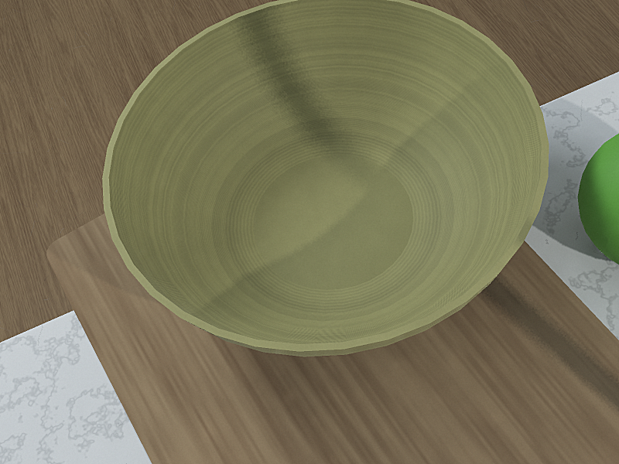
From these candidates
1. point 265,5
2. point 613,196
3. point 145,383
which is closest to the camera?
point 613,196

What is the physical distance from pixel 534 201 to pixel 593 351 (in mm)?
79

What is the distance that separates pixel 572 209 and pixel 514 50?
94.5cm

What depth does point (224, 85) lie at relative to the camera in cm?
42.8

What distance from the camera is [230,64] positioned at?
1.396ft

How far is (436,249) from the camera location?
1.289 ft

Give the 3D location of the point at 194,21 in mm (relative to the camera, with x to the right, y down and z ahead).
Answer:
(-196, -360, 1414)

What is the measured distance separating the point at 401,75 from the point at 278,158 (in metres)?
0.077

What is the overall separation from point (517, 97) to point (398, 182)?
0.249 ft

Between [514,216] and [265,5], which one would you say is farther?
[265,5]

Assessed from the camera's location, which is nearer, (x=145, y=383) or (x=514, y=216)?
(x=514, y=216)

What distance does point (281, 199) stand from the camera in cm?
42.4

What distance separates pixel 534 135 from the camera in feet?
1.178

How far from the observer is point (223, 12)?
1.416 meters

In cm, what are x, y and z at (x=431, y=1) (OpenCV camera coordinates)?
(20.2, -38.2, 137.0)

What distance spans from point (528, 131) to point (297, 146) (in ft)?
0.414

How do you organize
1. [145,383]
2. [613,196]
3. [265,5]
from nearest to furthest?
1. [613,196]
2. [145,383]
3. [265,5]

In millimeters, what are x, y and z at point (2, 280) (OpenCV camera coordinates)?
(-436, 69, 1176)

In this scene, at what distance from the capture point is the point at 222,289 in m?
0.385

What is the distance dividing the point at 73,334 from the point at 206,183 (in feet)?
0.325

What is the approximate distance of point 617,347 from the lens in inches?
14.32

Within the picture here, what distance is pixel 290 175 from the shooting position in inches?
16.98
